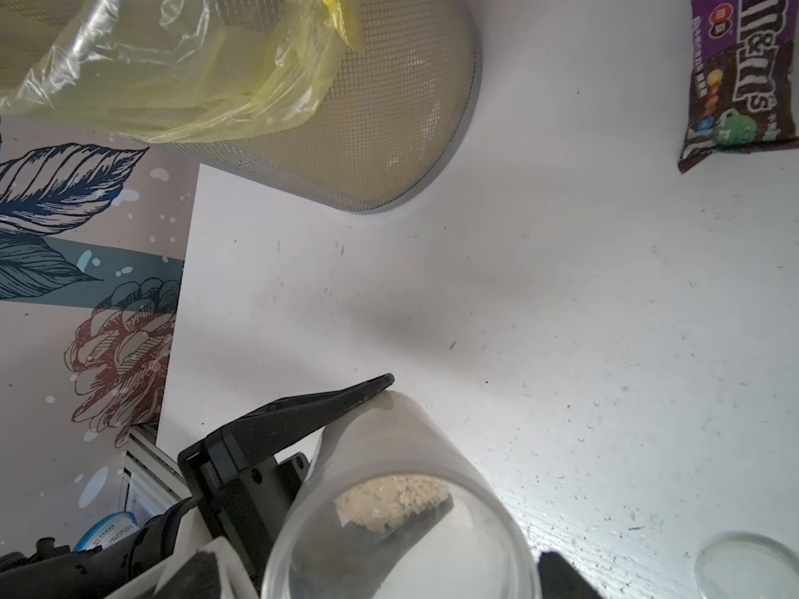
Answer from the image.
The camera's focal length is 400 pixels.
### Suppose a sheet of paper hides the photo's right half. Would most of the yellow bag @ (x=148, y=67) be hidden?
no

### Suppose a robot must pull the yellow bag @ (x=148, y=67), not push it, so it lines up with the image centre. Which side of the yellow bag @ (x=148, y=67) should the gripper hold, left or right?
right

